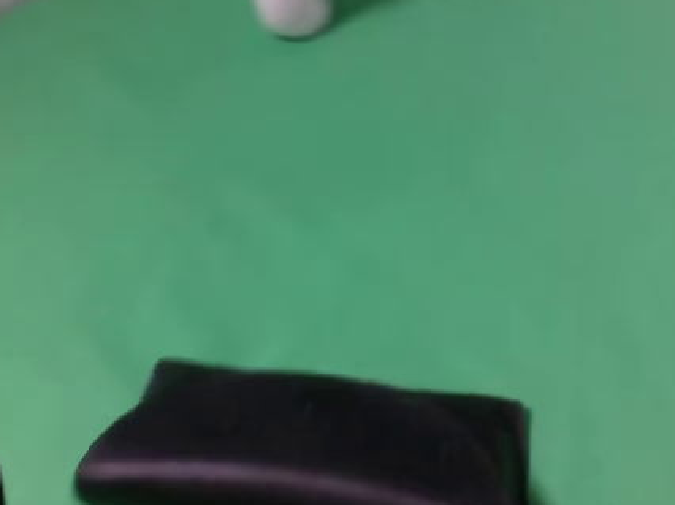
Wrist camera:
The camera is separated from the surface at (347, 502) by 0.336 metres.
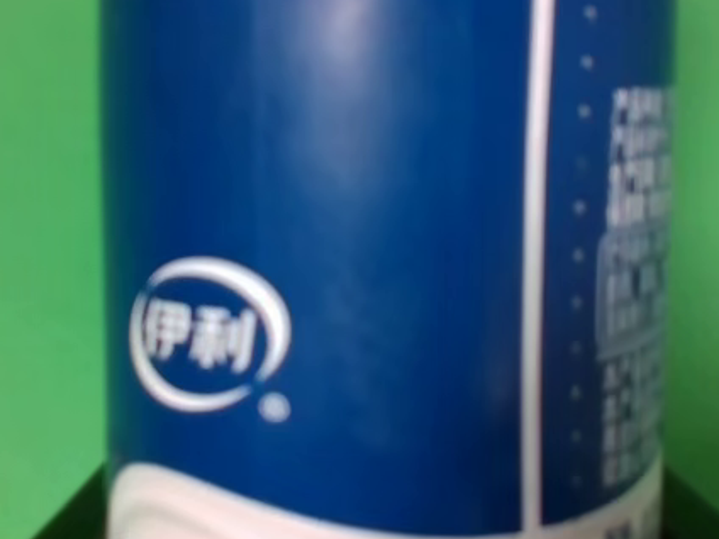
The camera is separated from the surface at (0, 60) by 0.167 metres.
